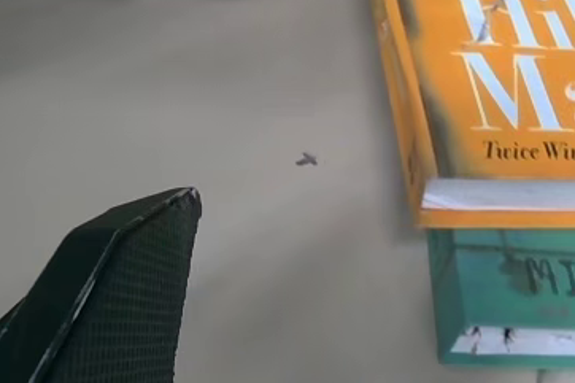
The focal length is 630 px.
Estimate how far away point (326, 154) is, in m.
0.257
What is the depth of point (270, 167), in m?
0.248
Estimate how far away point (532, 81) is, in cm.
22.6
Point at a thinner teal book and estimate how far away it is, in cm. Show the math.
Pixel: (544, 299)
Endpoints: (544, 231), (544, 367)
Size in the image = 367 - 231 = 136 px
Physical size ~ 4.6 cm
Distance = focal length * physical size / size in the image = 630 * 4.6 / 136 = 21.3 cm
